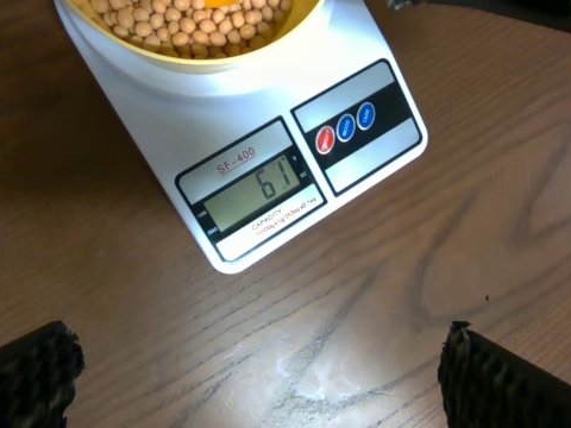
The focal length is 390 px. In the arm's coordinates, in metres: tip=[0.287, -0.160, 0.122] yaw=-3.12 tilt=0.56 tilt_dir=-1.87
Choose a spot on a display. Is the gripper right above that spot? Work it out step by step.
Display: pixel (256, 189)
Spot straight below the gripper: (218, 287)
Gap right in the picture ≈ 0.017 m
Gap up in the picture ≈ 0.056 m
Picture right, in the arm's axes = (cos(yaw), sin(yaw)) = (cos(-3.12), sin(-3.12)) = (-1.000, -0.022)
Picture up, in the arm's axes = (-sin(yaw), cos(yaw)) = (0.022, -1.000)
Move = gap right · picture right + gap up · picture up = 0.017 · (-1.000, -0.022) + 0.056 · (0.022, -1.000) = (-0.016, -0.056) m
New position = tip + move = (0.287, -0.160) + (-0.016, -0.056) = (0.271, -0.216) m
Distance to move = √((-0.016)² + (-0.056)²) = 0.058 m
Lined up (within 0.02 m)? 0.058 ≥ 0.02, so no
